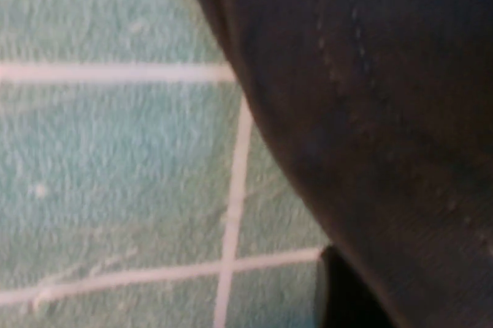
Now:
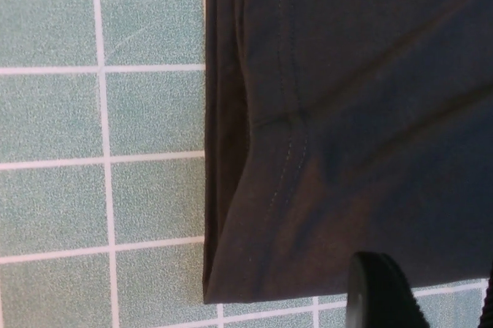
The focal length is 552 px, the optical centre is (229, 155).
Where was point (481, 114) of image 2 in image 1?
out of view
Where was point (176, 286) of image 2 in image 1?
out of view
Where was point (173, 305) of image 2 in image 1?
out of view
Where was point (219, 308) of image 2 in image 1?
out of view
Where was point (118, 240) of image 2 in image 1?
out of view
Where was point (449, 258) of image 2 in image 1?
out of view
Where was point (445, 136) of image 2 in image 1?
out of view
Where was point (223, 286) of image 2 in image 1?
out of view
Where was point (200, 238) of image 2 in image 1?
out of view
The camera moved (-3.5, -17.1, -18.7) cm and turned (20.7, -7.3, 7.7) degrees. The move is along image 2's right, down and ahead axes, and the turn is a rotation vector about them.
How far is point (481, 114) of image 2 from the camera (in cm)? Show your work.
Match in image 1: out of view, so can't triangulate
Depth ≈ 28.3 cm
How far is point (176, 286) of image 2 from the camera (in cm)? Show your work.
Match in image 1: out of view, so can't triangulate
Depth ≈ 25.1 cm
